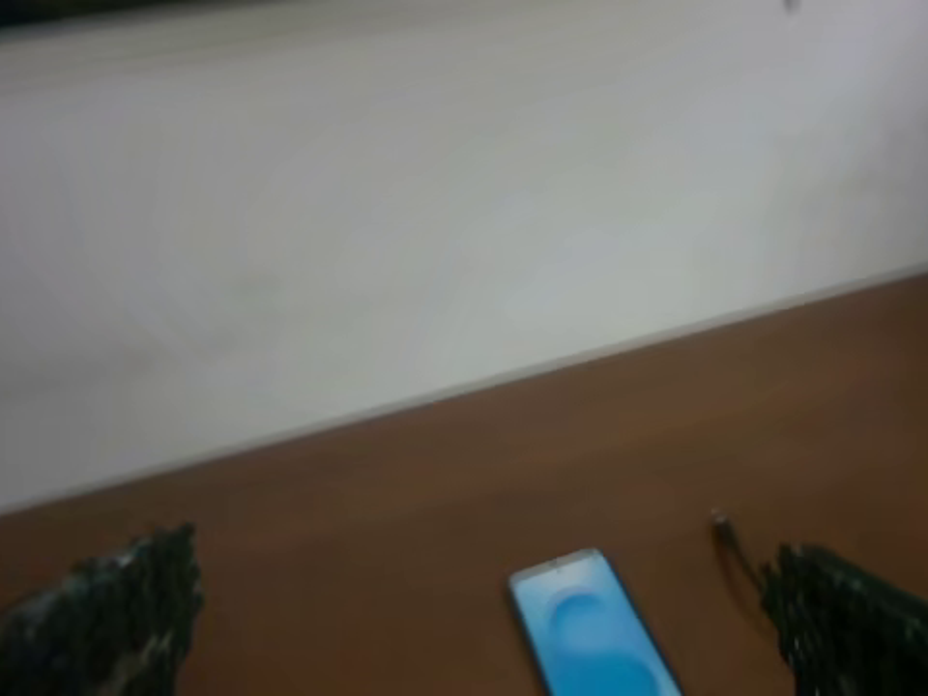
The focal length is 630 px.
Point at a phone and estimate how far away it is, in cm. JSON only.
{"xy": [596, 650], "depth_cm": 40.4}
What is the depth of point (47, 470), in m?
0.596
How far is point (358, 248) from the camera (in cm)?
57.5
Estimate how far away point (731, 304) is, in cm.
72.6
